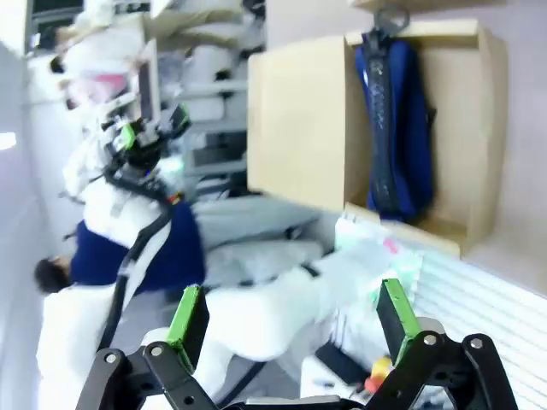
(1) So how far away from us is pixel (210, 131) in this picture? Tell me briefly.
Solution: In this image, the depth of pixel (210, 131) is roughly 1.981 metres.
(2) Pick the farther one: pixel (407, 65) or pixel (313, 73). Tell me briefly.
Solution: Ranking pixel (407, 65) and pixel (313, 73) by depth, the farther comes out as pixel (313, 73).
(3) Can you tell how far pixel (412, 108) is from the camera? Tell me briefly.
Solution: Pixel (412, 108) is at a depth of 0.303 metres.
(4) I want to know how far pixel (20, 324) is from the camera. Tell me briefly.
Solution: Measured from the camera, pixel (20, 324) is 2.241 metres away.
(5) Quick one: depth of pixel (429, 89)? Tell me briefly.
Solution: The depth of pixel (429, 89) is 0.343 metres.
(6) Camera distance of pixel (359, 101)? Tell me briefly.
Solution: In this image, the depth of pixel (359, 101) is roughly 0.384 metres.
